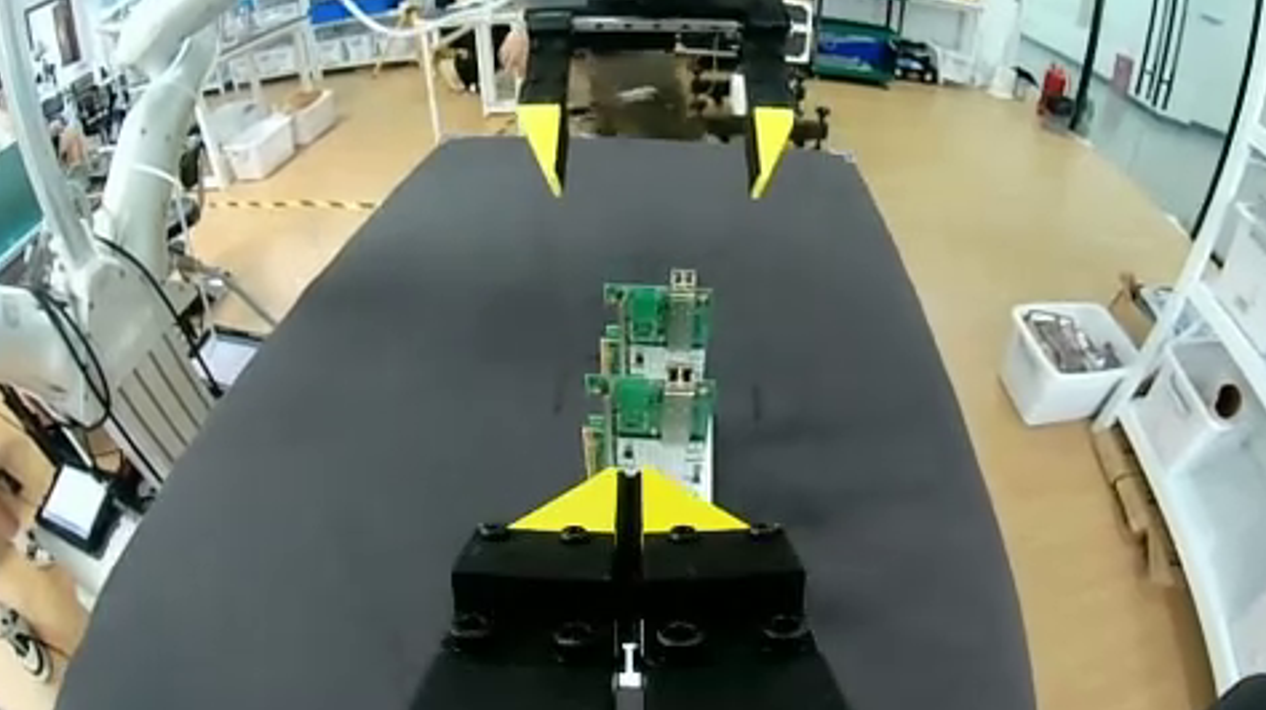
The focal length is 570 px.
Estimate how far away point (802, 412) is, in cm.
44.0
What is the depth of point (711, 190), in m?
0.745
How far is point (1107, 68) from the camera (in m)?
3.016
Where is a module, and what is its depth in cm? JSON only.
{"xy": [653, 396], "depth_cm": 28.0}
